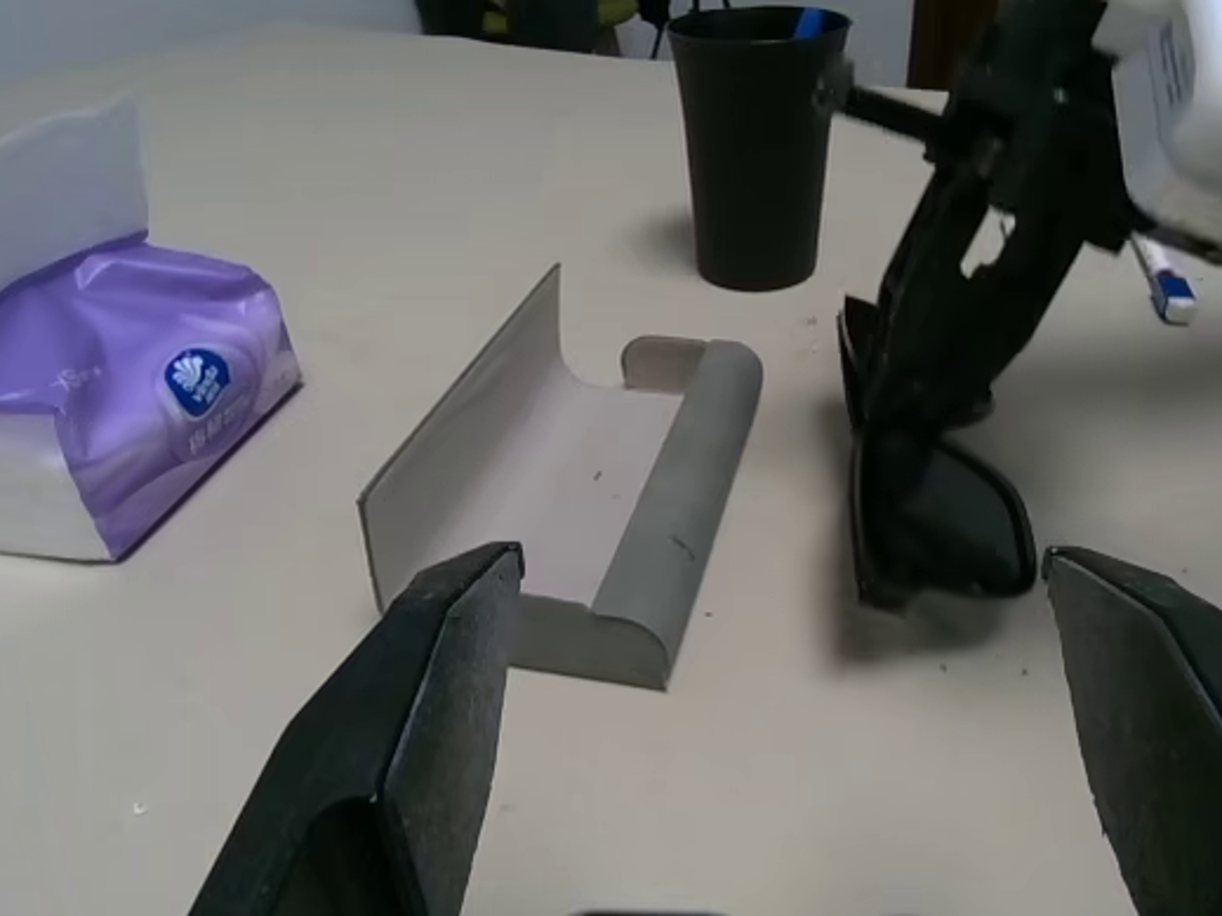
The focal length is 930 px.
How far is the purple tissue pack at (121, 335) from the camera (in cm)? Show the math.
Real span ~ 15.2 cm
Edges: (121, 102), (121, 556)
Span in the image = 556 - 102 = 454 px
Distance from the camera = focal length * real span / span in the image = 930 * 15.2 / 454 = 31.1 cm
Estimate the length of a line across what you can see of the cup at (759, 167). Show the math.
Real span ~ 13.3 cm
Edges: (759, 8), (759, 290)
Span in the image = 290 - 8 = 282 px
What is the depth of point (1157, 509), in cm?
29.6
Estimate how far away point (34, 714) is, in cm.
24.6
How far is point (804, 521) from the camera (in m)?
0.300
